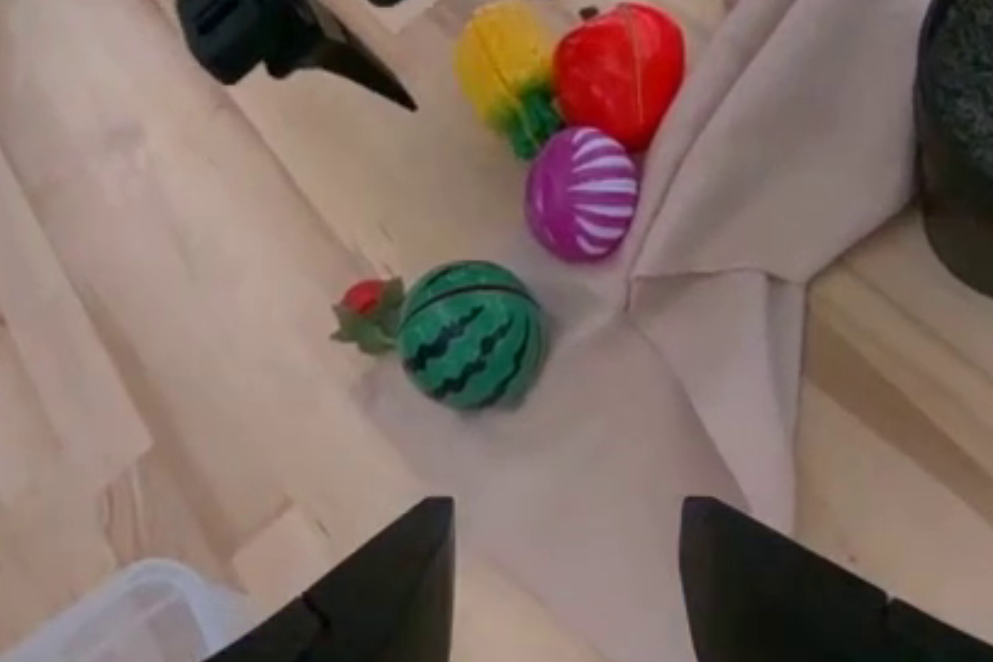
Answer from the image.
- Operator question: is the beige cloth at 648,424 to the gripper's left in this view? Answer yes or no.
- No.
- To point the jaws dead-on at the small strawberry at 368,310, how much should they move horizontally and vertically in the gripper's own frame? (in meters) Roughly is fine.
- In the tool frame, pointing the fingers straight at the small strawberry at 368,310 calls for a shift of 0.07 m to the left and 0.04 m down.
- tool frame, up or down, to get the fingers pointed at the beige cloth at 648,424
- For pointing at the beige cloth at 648,424, the required vertical shift in the gripper frame is down.
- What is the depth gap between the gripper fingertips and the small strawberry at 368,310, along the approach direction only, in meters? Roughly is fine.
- The forward distance from the fingertips along the tool axis to the small strawberry at 368,310 is 0.25 m.
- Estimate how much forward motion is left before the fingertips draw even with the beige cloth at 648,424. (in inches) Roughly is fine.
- Depth-wise, along the approach, the beige cloth at 648,424 lies in front of the fingers by 8 in.
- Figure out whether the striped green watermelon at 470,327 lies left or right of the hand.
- Horizontally, the striped green watermelon at 470,327 is offset from the gripper to the left.
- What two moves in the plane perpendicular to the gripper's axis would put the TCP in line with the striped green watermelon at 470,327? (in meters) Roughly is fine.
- In the gripper's own frame, pointing the fingers straight at the striped green watermelon at 470,327 calls for a shift of 0.02 m to the left and 0.03 m down.
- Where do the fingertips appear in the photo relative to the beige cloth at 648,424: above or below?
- In the photo, the fingertips are below the beige cloth at 648,424.
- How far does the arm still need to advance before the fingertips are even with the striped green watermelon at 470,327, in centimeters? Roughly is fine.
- Depth-wise, along the approach, the striped green watermelon at 470,327 lies in front of the fingers by 20 cm.
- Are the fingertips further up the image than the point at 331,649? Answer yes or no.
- Yes.
